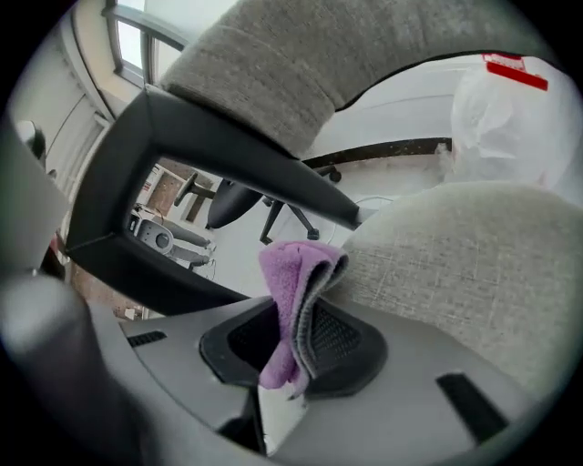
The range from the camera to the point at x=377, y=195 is 0.598 meters.
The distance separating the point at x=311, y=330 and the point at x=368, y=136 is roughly 0.786 meters.
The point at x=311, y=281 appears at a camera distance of 0.087 meters.
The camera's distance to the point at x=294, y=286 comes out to 0.087 meters.
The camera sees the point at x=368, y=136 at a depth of 0.553 meters.
